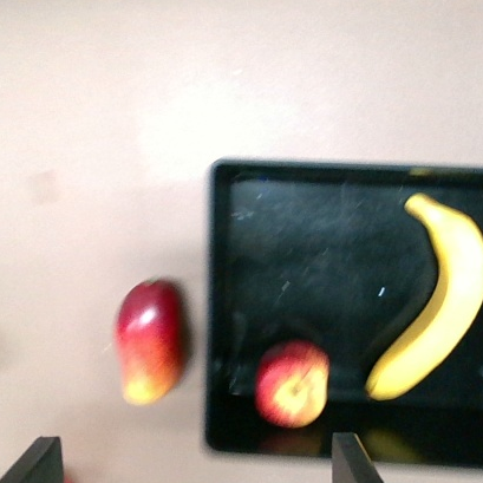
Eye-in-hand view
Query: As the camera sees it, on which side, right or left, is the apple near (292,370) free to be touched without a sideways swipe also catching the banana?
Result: Left.
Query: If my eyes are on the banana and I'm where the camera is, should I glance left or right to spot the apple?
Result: Left.
